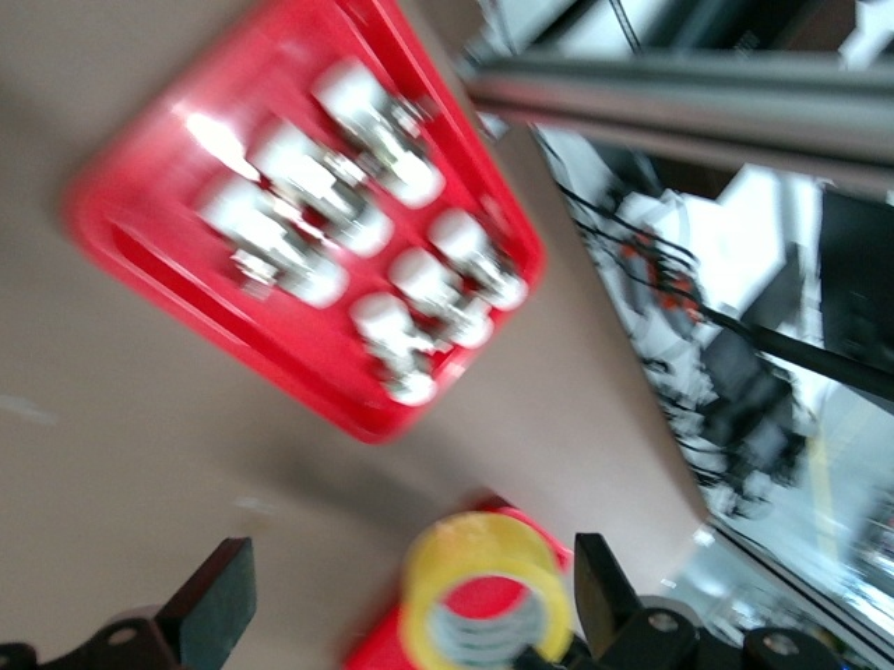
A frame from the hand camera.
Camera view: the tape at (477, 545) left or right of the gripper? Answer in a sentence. The tape is positioned to the gripper's right.
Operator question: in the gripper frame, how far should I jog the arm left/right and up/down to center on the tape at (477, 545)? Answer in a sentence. In the end effector's frame, pointing the fingers straight at the tape at (477, 545) calls for a shift of 1.1 inches to the right and 3.6 inches down.
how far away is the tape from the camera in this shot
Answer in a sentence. In this image, the depth of the tape is roughly 14.3 inches.
